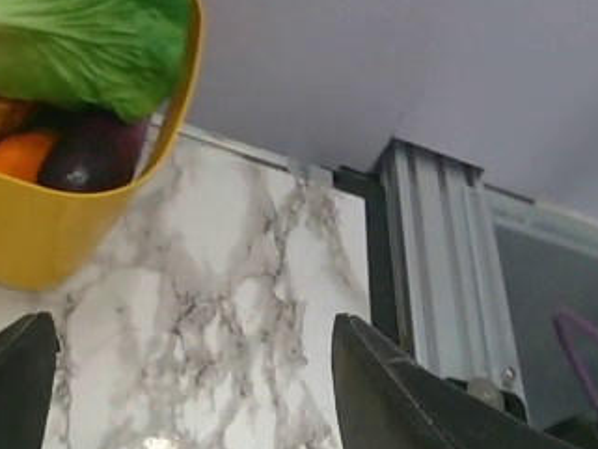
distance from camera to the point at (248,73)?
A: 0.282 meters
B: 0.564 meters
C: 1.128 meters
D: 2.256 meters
B

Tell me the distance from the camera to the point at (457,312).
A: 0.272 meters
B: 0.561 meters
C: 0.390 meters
B

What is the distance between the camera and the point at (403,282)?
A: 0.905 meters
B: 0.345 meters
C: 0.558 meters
C

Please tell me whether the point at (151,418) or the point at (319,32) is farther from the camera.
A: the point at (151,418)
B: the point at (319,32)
B

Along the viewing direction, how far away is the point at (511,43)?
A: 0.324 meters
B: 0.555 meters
B

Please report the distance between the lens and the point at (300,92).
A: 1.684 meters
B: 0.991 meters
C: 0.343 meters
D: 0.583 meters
D

